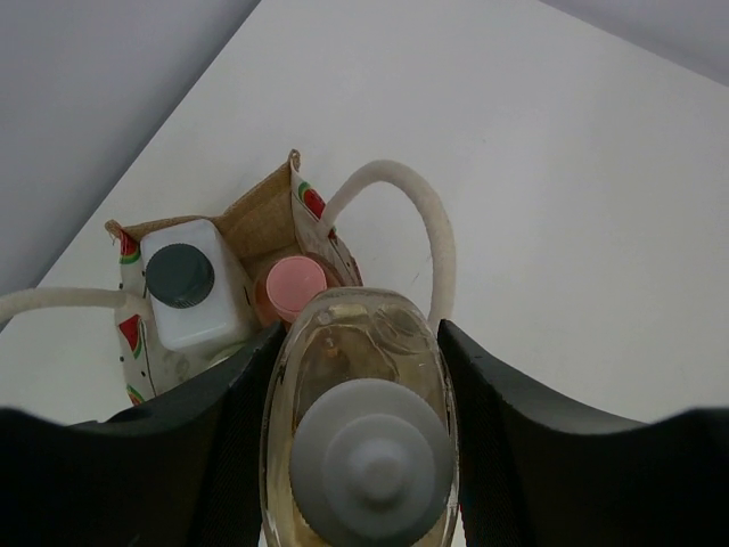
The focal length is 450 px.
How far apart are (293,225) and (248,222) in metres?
0.063

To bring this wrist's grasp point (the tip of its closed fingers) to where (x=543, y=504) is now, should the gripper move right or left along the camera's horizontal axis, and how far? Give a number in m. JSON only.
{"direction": "right", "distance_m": 0.027}

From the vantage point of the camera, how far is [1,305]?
0.193 metres

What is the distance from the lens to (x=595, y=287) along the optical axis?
0.457 meters

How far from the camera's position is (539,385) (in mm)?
88

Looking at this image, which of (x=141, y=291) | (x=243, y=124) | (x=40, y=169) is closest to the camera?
(x=141, y=291)

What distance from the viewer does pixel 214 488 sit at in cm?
7.8

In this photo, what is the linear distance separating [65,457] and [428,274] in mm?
412

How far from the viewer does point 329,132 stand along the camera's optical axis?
1.587ft

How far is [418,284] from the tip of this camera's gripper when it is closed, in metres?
0.298

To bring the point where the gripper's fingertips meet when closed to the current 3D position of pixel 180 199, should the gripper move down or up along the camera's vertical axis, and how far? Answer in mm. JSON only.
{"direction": "up", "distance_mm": 96}

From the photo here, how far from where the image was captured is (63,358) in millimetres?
400

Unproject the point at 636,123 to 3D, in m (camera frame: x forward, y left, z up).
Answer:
(0.519, -0.315, 0.181)

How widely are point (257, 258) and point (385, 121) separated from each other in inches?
8.74

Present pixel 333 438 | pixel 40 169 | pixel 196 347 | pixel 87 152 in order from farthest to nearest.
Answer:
1. pixel 87 152
2. pixel 40 169
3. pixel 196 347
4. pixel 333 438

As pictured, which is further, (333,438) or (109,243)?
(109,243)

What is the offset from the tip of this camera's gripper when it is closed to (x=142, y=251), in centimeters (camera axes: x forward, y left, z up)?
(11.6, 13.3, 3.3)

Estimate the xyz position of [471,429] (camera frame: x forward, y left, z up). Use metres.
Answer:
(0.100, -0.023, -0.034)

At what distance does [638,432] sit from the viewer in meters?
0.042

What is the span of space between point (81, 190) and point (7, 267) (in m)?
0.096

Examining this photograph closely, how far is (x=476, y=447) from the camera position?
9.6cm

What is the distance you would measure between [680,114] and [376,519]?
2.064 feet

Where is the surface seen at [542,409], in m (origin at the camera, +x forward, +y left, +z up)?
(0.075, -0.029, -0.022)

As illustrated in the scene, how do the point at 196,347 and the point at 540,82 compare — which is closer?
the point at 196,347

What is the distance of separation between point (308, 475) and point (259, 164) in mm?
428

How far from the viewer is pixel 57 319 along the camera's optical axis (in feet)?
1.338

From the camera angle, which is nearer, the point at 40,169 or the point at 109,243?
the point at 40,169
